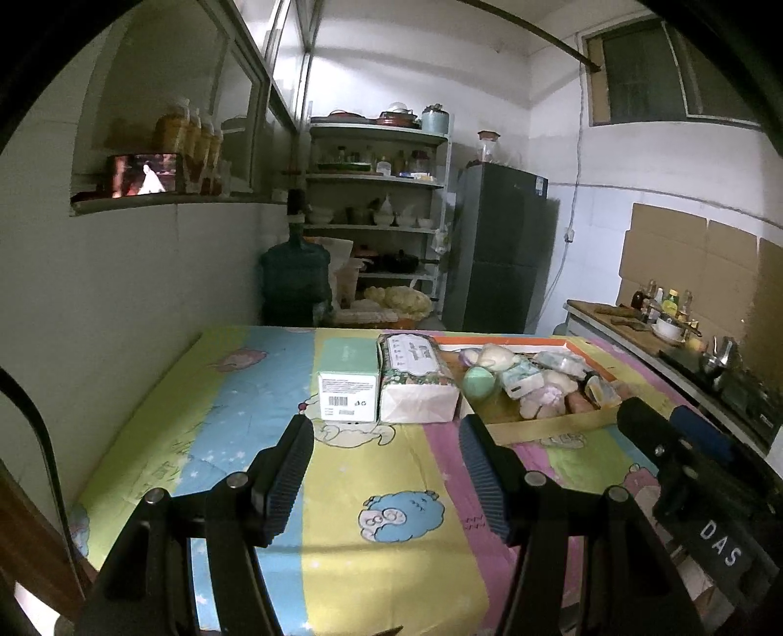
4 cm wide hole, the mint carton pass or not
(yes/no)
no

What's the distance from my viewpoint to the floral paper-wrapped tissue pack? (in cm)
approximately 31.4 cm

Which is nearer to the camera, would you say: the mint carton or the dark fridge?
the mint carton

